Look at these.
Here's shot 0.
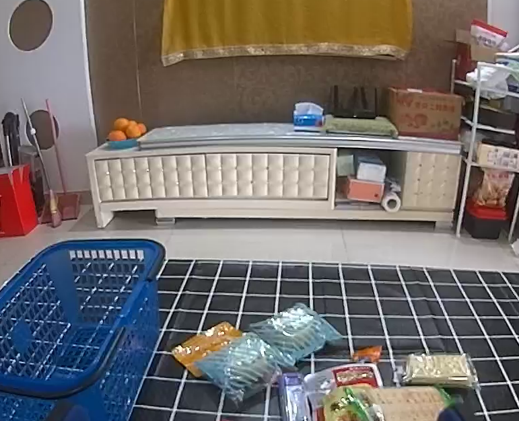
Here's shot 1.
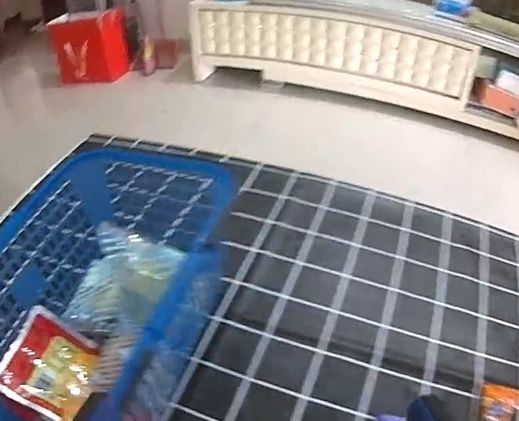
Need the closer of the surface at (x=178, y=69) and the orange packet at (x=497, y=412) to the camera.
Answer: The orange packet at (x=497, y=412)
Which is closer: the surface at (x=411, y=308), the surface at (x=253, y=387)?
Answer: The surface at (x=253, y=387)
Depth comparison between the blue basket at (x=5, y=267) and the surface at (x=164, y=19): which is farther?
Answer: The surface at (x=164, y=19)
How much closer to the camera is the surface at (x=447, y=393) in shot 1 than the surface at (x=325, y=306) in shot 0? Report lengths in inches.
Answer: 10.4 in
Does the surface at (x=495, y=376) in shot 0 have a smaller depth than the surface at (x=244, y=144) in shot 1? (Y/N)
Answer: Y
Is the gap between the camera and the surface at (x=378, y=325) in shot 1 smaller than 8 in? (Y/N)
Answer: N
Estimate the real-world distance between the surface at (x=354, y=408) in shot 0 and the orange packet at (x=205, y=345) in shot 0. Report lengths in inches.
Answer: 8.2 in
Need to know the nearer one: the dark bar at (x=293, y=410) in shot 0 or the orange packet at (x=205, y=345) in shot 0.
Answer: The dark bar
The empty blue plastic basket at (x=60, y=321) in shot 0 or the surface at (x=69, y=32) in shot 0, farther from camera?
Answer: The surface at (x=69, y=32) in shot 0
